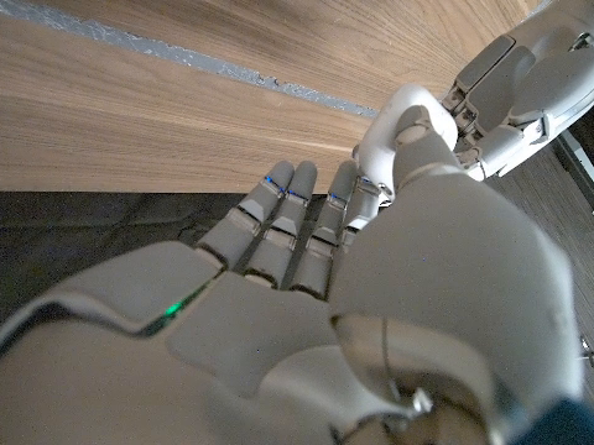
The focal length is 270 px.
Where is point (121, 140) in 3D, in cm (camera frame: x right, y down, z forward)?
(-23.2, -10.1, 39.9)

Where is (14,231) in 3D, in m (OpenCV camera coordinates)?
(-0.374, 0.013, 0.409)

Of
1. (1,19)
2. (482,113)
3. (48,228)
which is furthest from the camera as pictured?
(48,228)

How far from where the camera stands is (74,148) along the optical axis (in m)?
0.390

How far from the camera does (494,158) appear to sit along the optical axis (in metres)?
0.200

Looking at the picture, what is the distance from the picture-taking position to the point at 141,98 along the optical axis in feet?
1.163

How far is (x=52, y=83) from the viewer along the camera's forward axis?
1.024 feet

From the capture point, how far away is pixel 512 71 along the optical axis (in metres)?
0.199

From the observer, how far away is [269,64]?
1.190 ft

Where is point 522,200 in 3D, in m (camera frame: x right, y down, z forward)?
(1.281, -0.113, 1.436)

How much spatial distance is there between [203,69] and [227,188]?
26.0 cm

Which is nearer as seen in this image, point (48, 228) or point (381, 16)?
point (381, 16)

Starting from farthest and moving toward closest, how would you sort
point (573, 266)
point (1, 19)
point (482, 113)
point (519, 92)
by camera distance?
1. point (573, 266)
2. point (1, 19)
3. point (482, 113)
4. point (519, 92)

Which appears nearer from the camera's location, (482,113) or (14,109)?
(482,113)

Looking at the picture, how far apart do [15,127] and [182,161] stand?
0.180 meters

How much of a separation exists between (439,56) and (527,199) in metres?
1.453

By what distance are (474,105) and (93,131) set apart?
429mm

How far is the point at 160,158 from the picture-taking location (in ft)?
1.475

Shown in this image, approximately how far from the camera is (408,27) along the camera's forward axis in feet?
1.227

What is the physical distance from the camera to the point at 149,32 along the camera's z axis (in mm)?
295

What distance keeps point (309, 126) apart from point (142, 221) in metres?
0.325

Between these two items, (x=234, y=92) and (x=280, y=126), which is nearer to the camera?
(x=234, y=92)

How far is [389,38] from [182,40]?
0.265 meters
